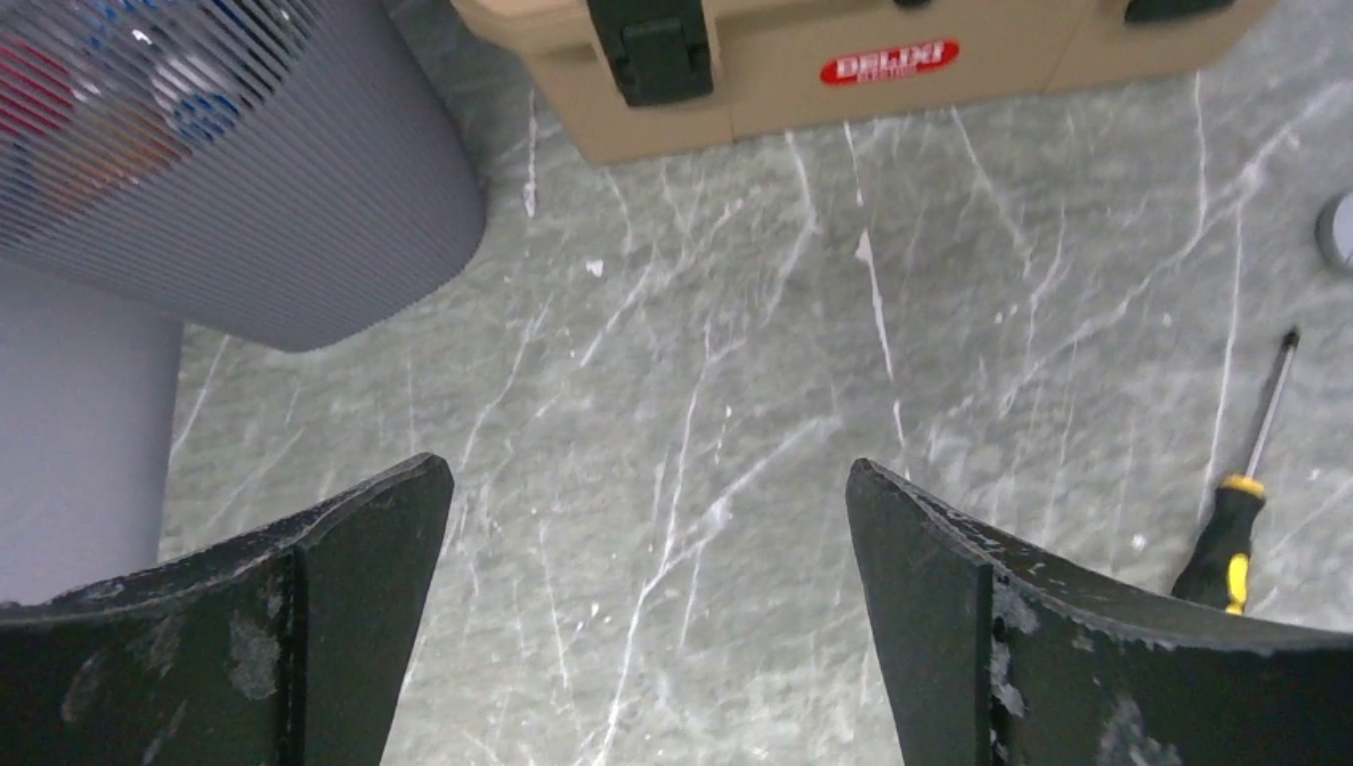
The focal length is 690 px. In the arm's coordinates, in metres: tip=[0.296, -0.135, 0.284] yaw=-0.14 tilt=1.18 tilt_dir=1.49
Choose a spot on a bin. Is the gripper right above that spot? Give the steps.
Bin: at (669, 75)
Going straight down, the gripper lands at: (723, 549)
Gap right in the image ≈ -0.018 m
Gap up in the image ≈ 0.230 m
Image right, in the arm's axes = (cos(yaw), sin(yaw)) = (cos(-0.14), sin(-0.14)) = (0.990, -0.140)
Image up, in the arm's axes = (-sin(yaw), cos(yaw)) = (0.140, 0.990)
Move = gap right × image right + gap up × image up = -0.018 × (0.990, -0.140) + 0.230 × (0.140, 0.990) = (0.014, 0.230) m
New position = tip + move = (0.296, -0.135) + (0.014, 0.230) = (0.310, 0.095) m
Distance to move = √(0.014² + 0.230²) = 0.230 m
Lined up (within 0.02 m)? 0.230 ≥ 0.02, so no
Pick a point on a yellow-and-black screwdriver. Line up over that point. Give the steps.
Yellow-and-black screwdriver: at (1214, 578)
Going straight down, the gripper lands at: (723, 549)
Gap right in the image ≈ 0.249 m
Gap up in the image ≈ -0.015 m
Image right, in the arm's axes = (cos(yaw), sin(yaw)) = (cos(-0.14), sin(-0.14)) = (0.990, -0.140)
Image up, in the arm's axes = (-sin(yaw), cos(yaw)) = (0.140, 0.990)
Move = gap right × image right + gap up × image up = 0.249 × (0.990, -0.140) + (-0.015) × (0.140, 0.990) = (0.244, -0.050) m
New position = tip + move = (0.296, -0.135) + (0.244, -0.050) = (0.540, -0.185) m
Distance to move = √(0.244² + (-0.050)²) = 0.249 m
Lined up to begin with (within 0.02 m)? 0.249 ≥ 0.02, so no
